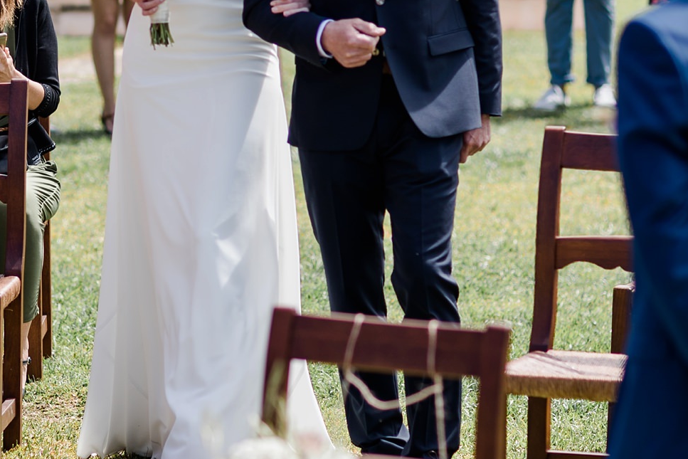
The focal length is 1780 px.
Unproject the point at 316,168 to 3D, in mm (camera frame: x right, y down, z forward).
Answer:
(-78, -177, 5160)

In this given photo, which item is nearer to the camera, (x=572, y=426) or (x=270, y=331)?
(x=270, y=331)

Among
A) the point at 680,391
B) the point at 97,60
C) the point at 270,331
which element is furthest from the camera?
the point at 97,60

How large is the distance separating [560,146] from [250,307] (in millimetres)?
1041

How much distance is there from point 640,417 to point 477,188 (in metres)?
6.65

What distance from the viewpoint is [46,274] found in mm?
6436

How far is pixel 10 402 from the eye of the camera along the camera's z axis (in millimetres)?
5553

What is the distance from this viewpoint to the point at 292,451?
2.54m

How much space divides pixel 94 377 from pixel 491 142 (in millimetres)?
5583

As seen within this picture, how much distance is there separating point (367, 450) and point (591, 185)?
15.8ft

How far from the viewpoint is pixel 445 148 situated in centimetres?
508

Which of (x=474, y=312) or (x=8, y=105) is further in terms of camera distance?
(x=474, y=312)

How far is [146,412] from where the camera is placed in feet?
18.5

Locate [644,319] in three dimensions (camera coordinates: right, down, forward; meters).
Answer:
(0.47, 0.14, 2.82)

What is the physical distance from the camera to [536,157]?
10092mm

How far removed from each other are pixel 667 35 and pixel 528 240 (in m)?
5.71

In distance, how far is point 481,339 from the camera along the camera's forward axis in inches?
128

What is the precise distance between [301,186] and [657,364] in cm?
740

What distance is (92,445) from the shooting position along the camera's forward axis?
5.60 m

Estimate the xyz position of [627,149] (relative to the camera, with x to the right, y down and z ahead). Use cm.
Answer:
(43, -12, 271)

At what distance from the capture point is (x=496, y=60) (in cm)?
514

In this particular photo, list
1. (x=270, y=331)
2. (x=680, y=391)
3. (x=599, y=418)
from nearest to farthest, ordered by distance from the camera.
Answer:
(x=680, y=391), (x=270, y=331), (x=599, y=418)

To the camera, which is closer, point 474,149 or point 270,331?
point 270,331
